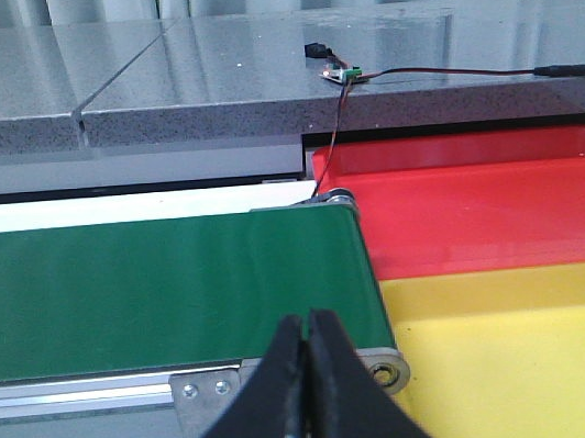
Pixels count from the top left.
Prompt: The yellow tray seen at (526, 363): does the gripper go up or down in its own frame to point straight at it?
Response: Go down.

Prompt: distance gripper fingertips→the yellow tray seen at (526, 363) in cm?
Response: It's 26.6 cm.

